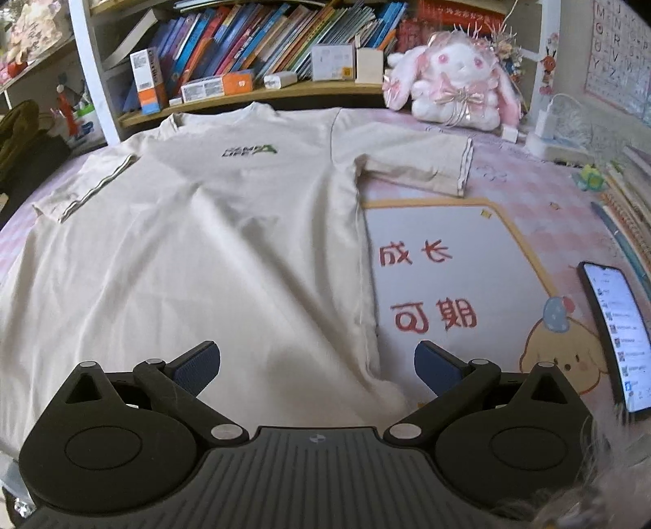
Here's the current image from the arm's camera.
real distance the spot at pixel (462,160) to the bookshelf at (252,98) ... 40 centimeters
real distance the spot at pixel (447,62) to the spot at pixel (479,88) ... 7 centimeters
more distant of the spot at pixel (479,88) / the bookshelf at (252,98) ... the bookshelf at (252,98)
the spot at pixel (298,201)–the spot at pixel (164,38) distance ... 54 centimeters
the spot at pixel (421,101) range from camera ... 41 centimeters
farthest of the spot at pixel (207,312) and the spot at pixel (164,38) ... the spot at pixel (164,38)
